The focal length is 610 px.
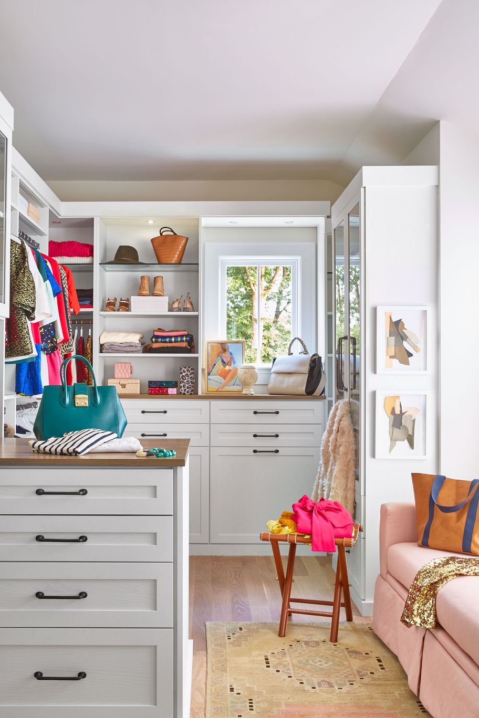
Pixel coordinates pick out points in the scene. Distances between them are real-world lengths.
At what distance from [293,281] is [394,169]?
5.20 feet

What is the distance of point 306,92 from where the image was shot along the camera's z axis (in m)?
3.02

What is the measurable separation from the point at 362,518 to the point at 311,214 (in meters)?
2.13

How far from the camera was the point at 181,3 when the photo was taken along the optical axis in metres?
2.25

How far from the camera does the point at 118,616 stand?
1900mm

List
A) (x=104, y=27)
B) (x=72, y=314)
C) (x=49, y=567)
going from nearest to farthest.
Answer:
1. (x=49, y=567)
2. (x=104, y=27)
3. (x=72, y=314)

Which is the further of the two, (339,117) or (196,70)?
(339,117)

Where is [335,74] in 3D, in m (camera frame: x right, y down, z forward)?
(0.45, -1.33, 2.83)

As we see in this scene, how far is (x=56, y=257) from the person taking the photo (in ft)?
13.9

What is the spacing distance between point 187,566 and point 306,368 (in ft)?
7.11

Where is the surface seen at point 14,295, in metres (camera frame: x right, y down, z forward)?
(-1.04, -0.29, 2.79)

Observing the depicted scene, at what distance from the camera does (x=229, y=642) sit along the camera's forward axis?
107 inches

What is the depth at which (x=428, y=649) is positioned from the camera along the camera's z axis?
2138mm

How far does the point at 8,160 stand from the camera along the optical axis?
2460mm

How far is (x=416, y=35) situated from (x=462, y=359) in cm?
151

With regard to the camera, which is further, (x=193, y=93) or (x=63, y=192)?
(x=63, y=192)

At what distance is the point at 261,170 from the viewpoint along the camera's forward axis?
4.32 metres

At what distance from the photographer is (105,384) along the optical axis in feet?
14.3

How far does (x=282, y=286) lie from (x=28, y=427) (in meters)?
2.11

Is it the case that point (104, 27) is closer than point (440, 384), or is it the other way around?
point (104, 27)

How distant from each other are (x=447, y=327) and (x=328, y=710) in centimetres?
182

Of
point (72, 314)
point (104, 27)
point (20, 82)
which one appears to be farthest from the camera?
point (72, 314)

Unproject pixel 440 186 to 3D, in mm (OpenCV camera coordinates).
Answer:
(1017, -874, 3078)
